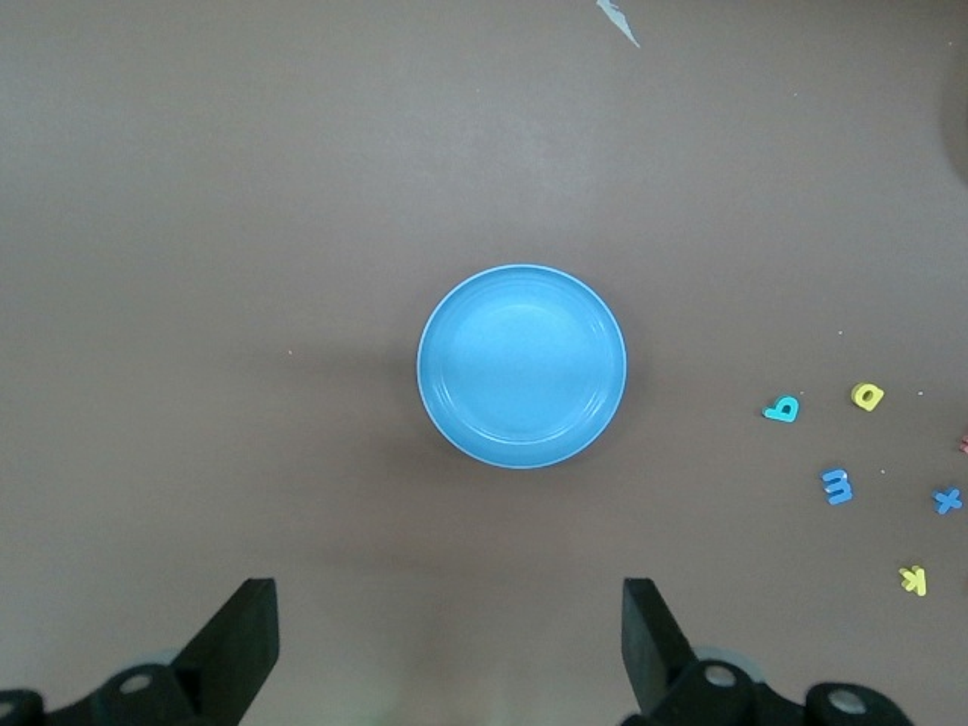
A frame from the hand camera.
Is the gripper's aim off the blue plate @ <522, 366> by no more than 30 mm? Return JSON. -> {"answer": false}
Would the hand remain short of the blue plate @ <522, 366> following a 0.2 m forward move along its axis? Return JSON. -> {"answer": true}
